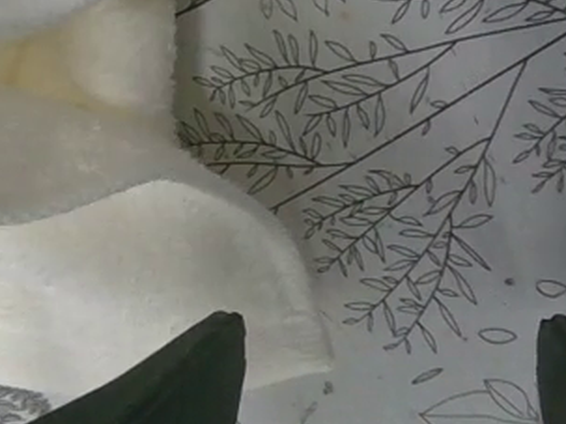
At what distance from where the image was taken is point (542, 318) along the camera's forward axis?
140mm

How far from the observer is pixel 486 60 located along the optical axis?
0.147 meters

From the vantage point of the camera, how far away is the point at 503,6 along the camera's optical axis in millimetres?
144

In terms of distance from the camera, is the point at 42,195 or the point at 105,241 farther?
the point at 105,241

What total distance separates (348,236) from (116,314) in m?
0.050

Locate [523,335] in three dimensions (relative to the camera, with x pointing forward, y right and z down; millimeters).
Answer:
(156, 49, 25)

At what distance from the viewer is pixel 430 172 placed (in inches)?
6.21

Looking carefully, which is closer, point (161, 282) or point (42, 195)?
point (42, 195)

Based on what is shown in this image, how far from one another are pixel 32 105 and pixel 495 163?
84mm

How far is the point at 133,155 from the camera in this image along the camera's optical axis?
0.512ft

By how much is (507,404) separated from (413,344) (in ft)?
0.076

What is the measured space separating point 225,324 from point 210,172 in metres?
0.037

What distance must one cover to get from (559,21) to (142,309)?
9.9 centimetres

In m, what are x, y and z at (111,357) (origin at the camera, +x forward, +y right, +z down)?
(0.180, -0.036, 0.032)

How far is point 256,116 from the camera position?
0.570 feet

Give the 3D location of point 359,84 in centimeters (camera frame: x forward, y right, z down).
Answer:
(16.1, 1.6, -2.5)

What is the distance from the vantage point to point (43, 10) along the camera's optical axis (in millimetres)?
135

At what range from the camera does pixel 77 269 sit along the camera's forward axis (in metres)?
0.165

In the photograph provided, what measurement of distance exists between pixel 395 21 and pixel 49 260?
8.1 cm

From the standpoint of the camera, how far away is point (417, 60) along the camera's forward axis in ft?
0.505
